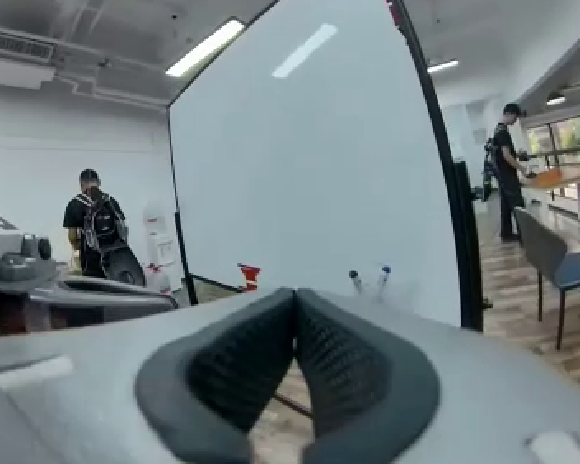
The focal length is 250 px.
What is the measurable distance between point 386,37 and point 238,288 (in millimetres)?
902

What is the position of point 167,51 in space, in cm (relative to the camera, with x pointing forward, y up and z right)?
(290.4, 264.3, -194.6)

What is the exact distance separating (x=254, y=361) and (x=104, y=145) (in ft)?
12.984

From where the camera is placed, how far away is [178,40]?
8.913 feet

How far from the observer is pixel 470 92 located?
10.716 feet

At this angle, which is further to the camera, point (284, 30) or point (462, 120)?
point (462, 120)

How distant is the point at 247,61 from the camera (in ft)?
2.114

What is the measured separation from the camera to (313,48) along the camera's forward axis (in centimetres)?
48.3

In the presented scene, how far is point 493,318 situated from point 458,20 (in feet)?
13.961

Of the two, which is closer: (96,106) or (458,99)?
(96,106)

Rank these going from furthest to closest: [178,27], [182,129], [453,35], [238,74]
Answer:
1. [453,35]
2. [178,27]
3. [182,129]
4. [238,74]

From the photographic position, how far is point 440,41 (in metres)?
3.136

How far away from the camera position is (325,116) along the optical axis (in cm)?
51.5

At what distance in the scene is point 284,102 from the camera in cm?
58.7

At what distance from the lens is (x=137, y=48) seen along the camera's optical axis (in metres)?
2.593

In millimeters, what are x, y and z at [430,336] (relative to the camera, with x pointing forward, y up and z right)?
(70, -34, 42)

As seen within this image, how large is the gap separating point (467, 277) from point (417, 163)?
226mm
